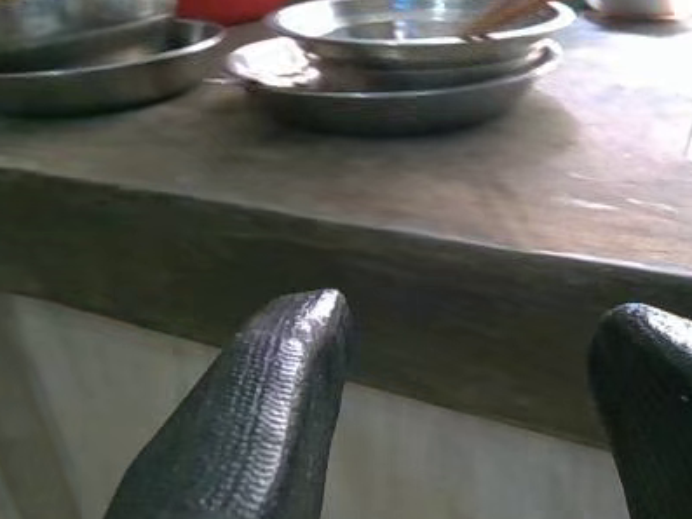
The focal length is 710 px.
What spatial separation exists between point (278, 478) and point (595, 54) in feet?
1.662

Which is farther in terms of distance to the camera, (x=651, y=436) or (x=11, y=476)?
(x=11, y=476)

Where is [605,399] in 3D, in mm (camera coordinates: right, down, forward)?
(36, 19, 95)

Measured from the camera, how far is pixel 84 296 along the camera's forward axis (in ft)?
1.232

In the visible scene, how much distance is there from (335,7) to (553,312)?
0.266 m

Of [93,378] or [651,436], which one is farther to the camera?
[93,378]

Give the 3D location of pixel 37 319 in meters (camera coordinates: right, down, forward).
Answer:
(-0.183, 0.036, 0.445)

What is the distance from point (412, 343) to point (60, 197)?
0.184 meters

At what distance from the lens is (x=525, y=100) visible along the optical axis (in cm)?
40.2

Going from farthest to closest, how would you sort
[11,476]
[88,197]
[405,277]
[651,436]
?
[11,476], [88,197], [405,277], [651,436]

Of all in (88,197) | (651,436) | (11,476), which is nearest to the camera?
(651,436)

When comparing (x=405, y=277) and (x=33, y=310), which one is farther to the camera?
(x=33, y=310)

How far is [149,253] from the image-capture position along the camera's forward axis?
333 millimetres

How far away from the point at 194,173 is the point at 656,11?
0.463 meters

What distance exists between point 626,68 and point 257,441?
461 mm

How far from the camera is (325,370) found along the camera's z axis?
84 mm

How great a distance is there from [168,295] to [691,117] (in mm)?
279

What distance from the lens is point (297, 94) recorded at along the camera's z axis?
339mm

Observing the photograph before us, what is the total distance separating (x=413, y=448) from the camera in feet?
1.117

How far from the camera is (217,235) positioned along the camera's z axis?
30.6cm

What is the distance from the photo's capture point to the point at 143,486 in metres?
0.063

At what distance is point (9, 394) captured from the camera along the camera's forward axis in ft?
1.634

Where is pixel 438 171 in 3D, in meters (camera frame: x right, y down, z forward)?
(0.041, -0.039, 0.311)
